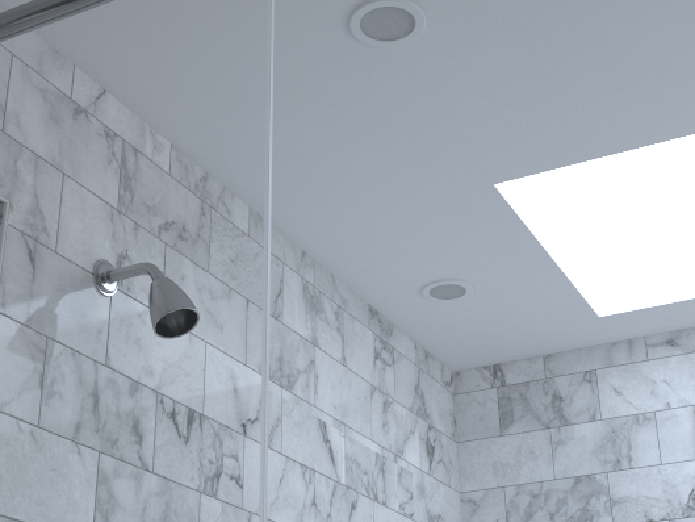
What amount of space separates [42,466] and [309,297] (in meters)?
1.68

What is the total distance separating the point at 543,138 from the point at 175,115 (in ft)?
6.07

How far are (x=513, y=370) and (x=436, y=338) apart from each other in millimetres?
446

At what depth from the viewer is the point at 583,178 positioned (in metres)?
2.66

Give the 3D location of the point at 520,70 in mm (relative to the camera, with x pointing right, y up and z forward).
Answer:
(828, 909, 5581)

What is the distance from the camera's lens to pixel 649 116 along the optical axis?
18.0 feet

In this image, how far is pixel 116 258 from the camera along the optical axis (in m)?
5.52

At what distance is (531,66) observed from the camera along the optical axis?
5.57 metres

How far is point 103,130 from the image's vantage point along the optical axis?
5.86 metres

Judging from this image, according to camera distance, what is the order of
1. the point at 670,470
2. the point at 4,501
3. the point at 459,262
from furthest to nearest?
the point at 459,262 → the point at 670,470 → the point at 4,501

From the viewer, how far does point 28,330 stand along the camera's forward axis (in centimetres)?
517

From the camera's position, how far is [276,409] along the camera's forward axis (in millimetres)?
5434

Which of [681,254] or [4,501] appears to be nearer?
[4,501]

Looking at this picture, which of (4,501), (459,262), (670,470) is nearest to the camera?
(4,501)

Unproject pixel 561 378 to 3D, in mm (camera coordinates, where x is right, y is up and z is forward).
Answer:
(1128, -616, 6112)

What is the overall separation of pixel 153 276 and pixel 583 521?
2.37 m

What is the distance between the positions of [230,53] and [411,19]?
926 millimetres

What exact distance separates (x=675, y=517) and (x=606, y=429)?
1.95ft

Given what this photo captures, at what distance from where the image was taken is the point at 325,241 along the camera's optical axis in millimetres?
6014

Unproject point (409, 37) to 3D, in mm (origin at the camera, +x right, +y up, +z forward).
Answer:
(299, 1079, 5660)

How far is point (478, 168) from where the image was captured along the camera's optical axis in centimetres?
574

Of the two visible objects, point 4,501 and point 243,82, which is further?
point 243,82
